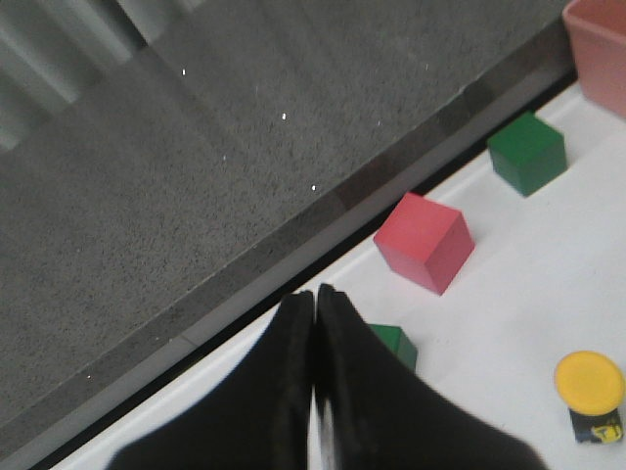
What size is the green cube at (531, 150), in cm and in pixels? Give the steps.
Physical size: about 6.5 cm
Edge pixels: (499, 174), (557, 132)
Size in the image = sqrt((557 - 499)^2 + (174 - 132)^2) = 72 px
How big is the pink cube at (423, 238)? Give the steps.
Physical size: about 8.1 cm
Edge pixels: (389, 216), (461, 264)
Size in the image = sqrt((461 - 389)^2 + (264 - 216)^2) = 87 px
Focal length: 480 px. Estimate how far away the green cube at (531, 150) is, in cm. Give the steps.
Distance from the camera = focal length * physical size / size in the image = 480 * 6.5 / 72 = 43.3 cm
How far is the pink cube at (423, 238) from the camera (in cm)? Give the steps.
Distance from the camera = focal length * physical size / size in the image = 480 * 8.1 / 87 = 44.7 cm
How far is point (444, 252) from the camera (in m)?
0.43
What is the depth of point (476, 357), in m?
0.41
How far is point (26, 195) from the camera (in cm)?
77.8
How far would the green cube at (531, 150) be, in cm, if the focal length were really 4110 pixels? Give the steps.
Distance from the camera = focal length * physical size / size in the image = 4110 * 6.5 / 72 = 371.0 cm
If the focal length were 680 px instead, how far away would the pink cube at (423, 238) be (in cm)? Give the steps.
Distance from the camera = focal length * physical size / size in the image = 680 * 8.1 / 87 = 63.3 cm
